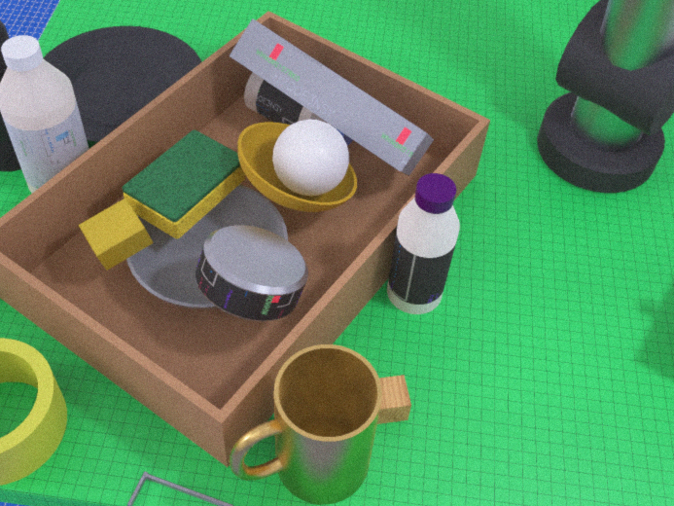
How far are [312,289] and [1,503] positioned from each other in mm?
881

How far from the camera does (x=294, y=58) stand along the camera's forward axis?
29.67 inches

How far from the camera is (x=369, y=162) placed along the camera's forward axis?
0.824 m

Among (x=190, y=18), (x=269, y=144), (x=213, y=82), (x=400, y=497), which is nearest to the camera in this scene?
(x=400, y=497)

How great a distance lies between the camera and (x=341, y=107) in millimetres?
742

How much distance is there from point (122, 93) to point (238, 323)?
0.314m

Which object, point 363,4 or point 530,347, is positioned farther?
point 363,4

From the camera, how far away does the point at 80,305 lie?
2.315ft

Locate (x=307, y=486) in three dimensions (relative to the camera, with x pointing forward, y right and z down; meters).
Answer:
(0.590, -0.021, 0.166)

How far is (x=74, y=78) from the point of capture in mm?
876

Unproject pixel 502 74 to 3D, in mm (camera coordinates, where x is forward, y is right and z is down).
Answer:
(919, 183, -197)

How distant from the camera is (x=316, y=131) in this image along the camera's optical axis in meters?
0.701

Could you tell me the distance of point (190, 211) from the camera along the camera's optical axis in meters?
0.699

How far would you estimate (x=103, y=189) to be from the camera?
0.752 m

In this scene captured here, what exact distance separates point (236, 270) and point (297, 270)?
52mm

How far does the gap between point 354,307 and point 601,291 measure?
227 mm

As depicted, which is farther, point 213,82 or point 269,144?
point 213,82
